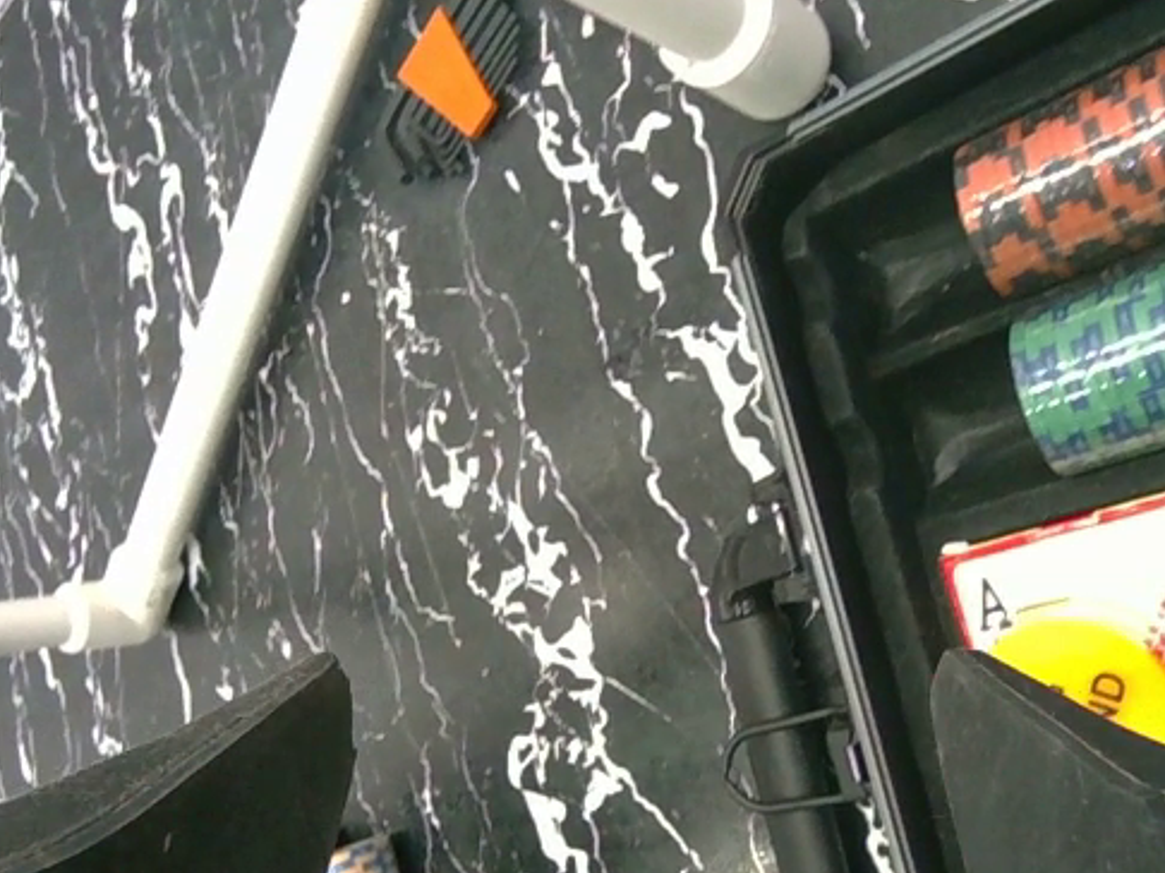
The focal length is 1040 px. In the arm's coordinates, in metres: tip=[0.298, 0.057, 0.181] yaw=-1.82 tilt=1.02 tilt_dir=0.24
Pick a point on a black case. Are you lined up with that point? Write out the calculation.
Black case: pixel (914, 471)
Where the gripper would land if lowered vertically: (979, 594)
Error right in the picture ≈ -0.021 m
Error up in the picture ≈ 0.032 m
Picture right, in the arm's axes = (cos(yaw), sin(yaw)) = (cos(-1.82), sin(-1.82)) = (-0.247, -0.969)
Picture up, in the arm's axes = (-sin(yaw), cos(yaw)) = (0.969, -0.247)
Move = error right × picture right + error up × picture up = -0.021 × (-0.247, -0.969) + 0.032 × (0.969, -0.247) = (0.036, 0.012) m
New position = tip + move = (0.298, 0.057) + (0.036, 0.012) = (0.334, 0.069) m
Distance to move = √(0.036² + 0.012²) = 0.038 m
Lined up (within 0.02 m)? 0.038 ≥ 0.02, so no
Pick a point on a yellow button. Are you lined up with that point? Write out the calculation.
Yellow button: pixel (1084, 658)
Where the gripper would land if lowered vertically: (979, 594)
Error right in the picture ≈ 0.029 m
Error up in the picture ≈ -0.012 m
Picture right, in the arm's axes = (cos(yaw), sin(yaw)) = (cos(-1.82), sin(-1.82)) = (-0.247, -0.969)
Picture up, in the arm's axes = (-sin(yaw), cos(yaw)) = (0.969, -0.247)
Move = error right × picture right + error up × picture up = 0.029 × (-0.247, -0.969) + (-0.012) × (0.969, -0.247) = (-0.019, -0.025) m
New position = tip + move = (0.298, 0.057) + (-0.019, -0.025) = (0.279, 0.032) m
Distance to move = √((-0.019)² + (-0.025)²) = 0.031 m
Lined up (within 0.02 m)? 0.031 ≥ 0.02, so no
